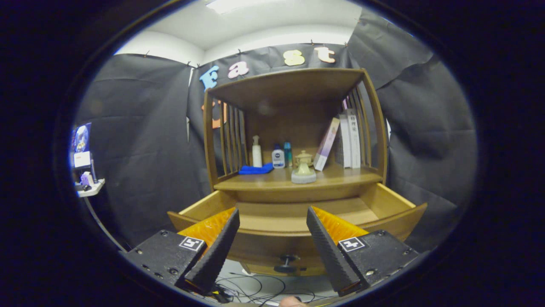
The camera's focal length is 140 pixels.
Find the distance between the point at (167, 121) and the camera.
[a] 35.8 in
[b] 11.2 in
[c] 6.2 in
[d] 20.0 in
a
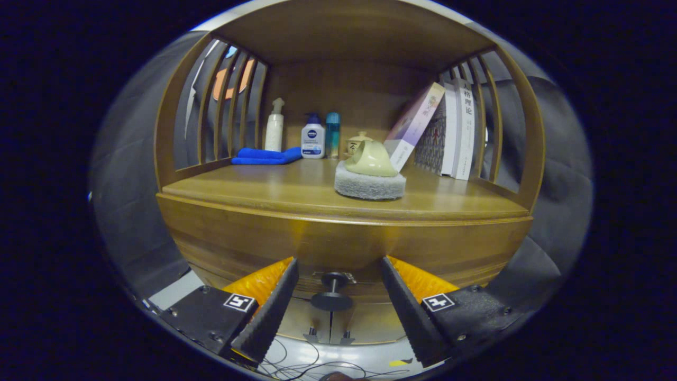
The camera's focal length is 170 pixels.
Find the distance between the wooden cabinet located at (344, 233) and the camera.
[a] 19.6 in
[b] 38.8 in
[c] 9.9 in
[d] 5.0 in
d
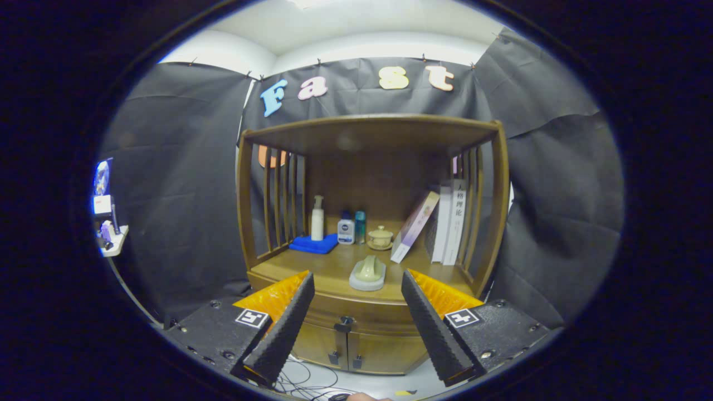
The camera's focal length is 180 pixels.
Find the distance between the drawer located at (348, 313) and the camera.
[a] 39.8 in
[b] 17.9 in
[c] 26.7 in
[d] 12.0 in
d
